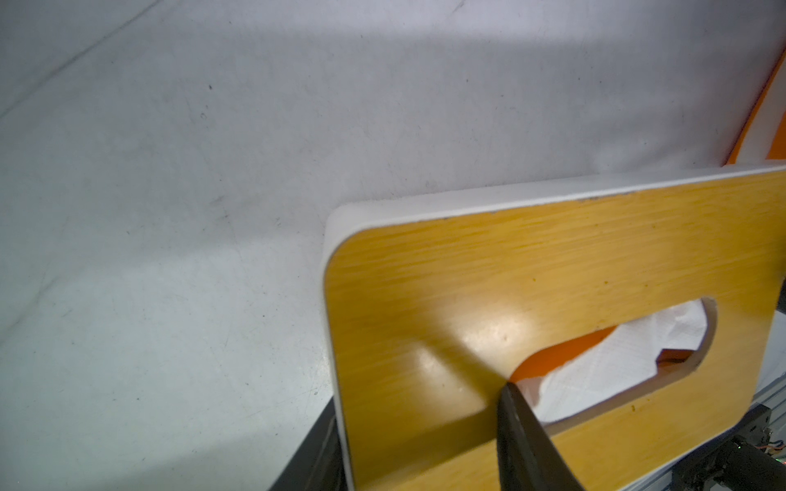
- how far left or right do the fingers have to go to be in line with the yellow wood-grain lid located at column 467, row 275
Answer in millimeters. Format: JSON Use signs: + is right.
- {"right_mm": 16}
